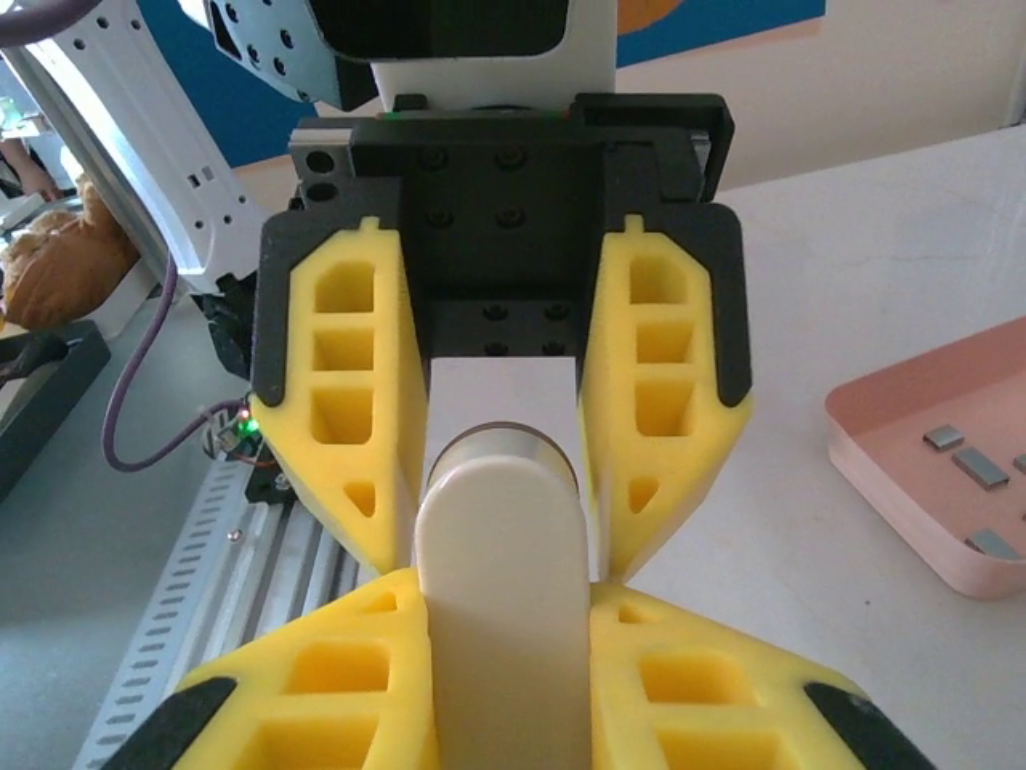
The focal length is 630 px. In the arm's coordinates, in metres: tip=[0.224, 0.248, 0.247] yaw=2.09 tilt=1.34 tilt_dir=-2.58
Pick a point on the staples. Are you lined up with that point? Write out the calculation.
Staples: pixel (978, 466)
Spot straight below the gripper: (518, 610)
Error right in the image ~ 0.217 m
Error up in the image ~ 0.189 m
Image right, in the arm's axes = (cos(yaw), sin(yaw)) = (cos(2.09), sin(2.09)) = (-0.496, 0.868)
Image up, in the arm's axes = (-sin(yaw), cos(yaw)) = (-0.868, -0.496)
Move = error right * image right + error up * image up = 0.217 * (-0.496, 0.868) + 0.189 * (-0.868, -0.496) = (-0.272, 0.095) m
Goal = tip + move = (0.224, 0.248) + (-0.272, 0.095) = (-0.048, 0.343) m
Distance to move = sqrt((-0.272)**2 + 0.095**2) = 0.288 m
Lined up (within 0.02 m)? 0.288 >= 0.02, so no
